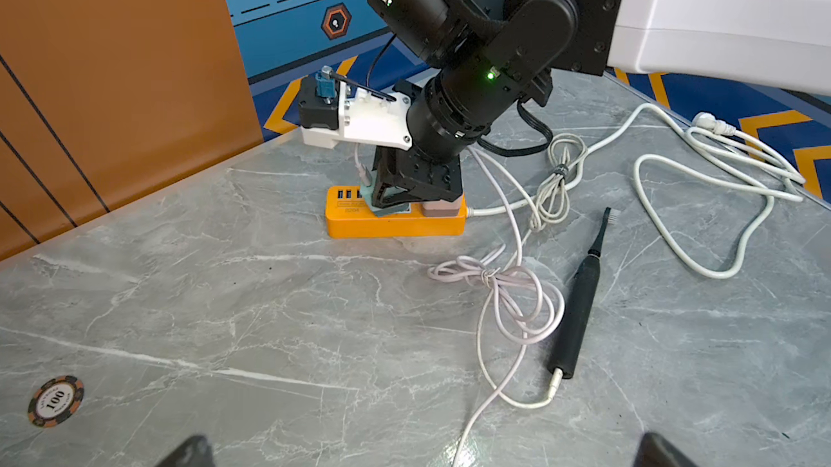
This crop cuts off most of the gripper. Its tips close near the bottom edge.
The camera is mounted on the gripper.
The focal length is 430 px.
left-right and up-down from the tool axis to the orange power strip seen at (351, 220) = Left: 8 cm; down: 14 cm
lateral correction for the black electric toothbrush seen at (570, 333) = Right: 14 cm
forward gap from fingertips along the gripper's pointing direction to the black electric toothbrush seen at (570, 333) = 26 cm
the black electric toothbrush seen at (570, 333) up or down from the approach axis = Down
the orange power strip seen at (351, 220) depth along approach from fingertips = 36 cm
